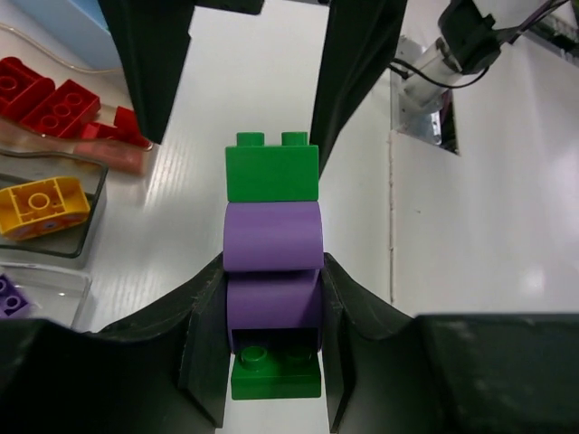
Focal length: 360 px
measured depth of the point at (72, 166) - 32.4cm.
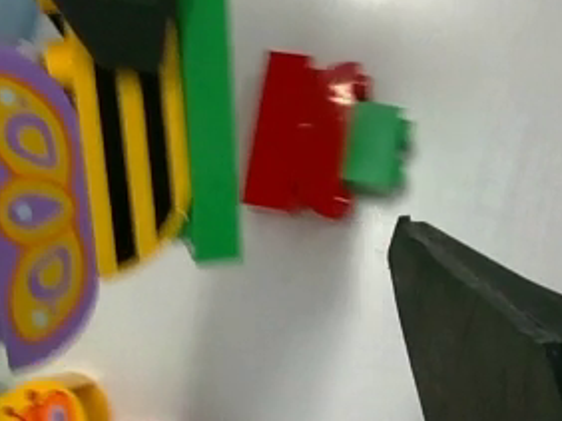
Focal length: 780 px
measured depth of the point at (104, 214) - 14.3cm.
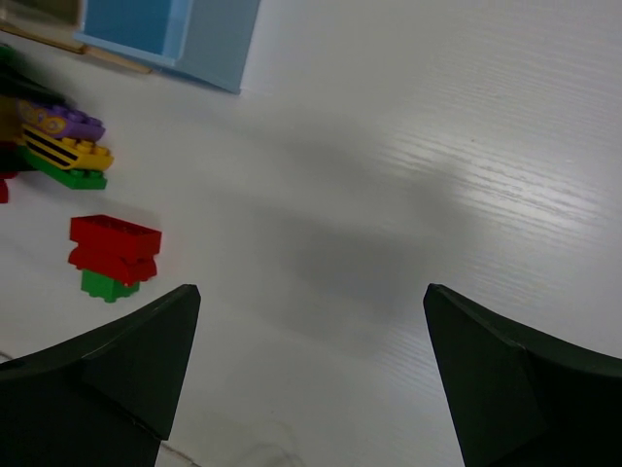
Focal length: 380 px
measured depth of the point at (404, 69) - 24.5cm.
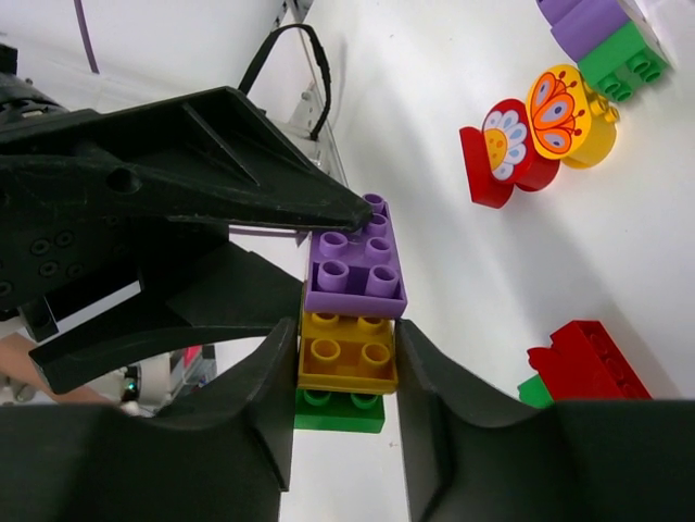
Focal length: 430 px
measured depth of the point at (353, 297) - 13.4cm.
